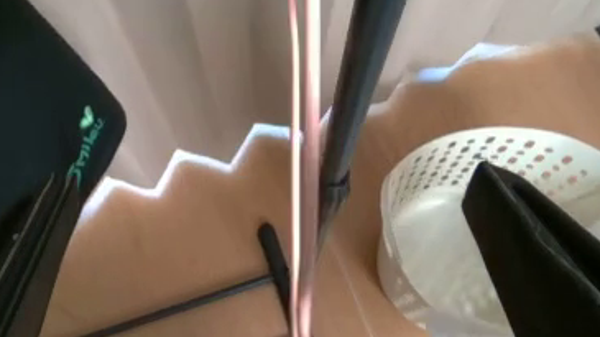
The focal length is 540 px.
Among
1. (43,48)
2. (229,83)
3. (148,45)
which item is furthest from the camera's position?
(229,83)

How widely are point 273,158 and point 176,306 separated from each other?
0.426 m

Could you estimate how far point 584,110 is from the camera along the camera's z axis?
141.5 cm

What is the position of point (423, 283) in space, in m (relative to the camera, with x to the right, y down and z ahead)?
(0.258, 0.246, 1.171)

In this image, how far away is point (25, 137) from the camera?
0.410 m

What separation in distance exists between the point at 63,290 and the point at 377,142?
82.5 centimetres

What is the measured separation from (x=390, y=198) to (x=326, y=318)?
1.130ft

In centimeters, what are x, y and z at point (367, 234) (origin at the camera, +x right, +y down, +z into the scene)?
(15.1, 15.2, 125.9)

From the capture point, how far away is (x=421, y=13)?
111.1cm

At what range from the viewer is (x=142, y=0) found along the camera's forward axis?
788mm

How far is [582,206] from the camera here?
1062 millimetres

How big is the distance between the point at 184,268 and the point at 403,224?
0.498 meters

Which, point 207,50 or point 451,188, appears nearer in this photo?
point 207,50

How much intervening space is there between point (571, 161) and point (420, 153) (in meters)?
0.280

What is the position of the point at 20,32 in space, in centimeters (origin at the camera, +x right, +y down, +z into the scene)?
(-20.0, -9.9, 37.2)

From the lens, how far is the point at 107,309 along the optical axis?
1157 mm

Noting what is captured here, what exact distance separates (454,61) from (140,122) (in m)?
0.795

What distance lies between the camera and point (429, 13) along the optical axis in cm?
112.5

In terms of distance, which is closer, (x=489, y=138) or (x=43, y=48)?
(x=43, y=48)

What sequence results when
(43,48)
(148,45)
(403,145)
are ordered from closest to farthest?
1. (43,48)
2. (148,45)
3. (403,145)

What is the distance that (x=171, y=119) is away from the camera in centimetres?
112.0

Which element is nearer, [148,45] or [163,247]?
[148,45]

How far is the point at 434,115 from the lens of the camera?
54.99 inches
